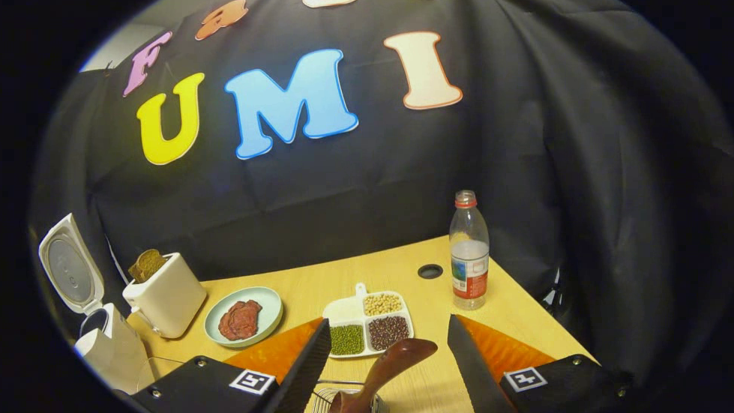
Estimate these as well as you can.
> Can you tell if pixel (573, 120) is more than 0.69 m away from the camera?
nope
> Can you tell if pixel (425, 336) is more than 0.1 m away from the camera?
yep
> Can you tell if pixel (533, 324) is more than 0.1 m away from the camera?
yep
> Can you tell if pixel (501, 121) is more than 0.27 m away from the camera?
yep
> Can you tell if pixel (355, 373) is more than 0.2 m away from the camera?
yep
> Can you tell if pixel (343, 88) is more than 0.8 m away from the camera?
nope
